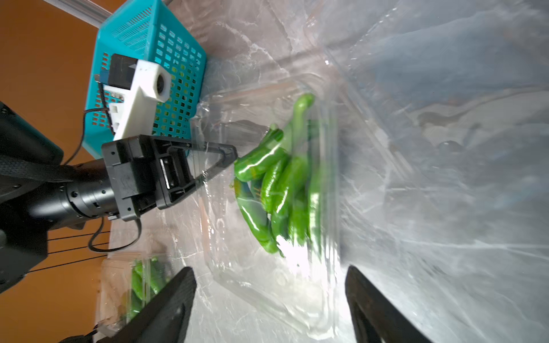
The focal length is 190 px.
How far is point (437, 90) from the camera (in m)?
0.153
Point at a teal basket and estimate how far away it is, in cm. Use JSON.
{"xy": [170, 48], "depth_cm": 28.3}
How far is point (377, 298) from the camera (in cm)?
7.1
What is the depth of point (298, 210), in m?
0.166
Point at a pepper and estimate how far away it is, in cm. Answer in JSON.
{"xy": [273, 174], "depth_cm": 17.2}
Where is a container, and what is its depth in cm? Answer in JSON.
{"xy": [284, 281], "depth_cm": 22.0}
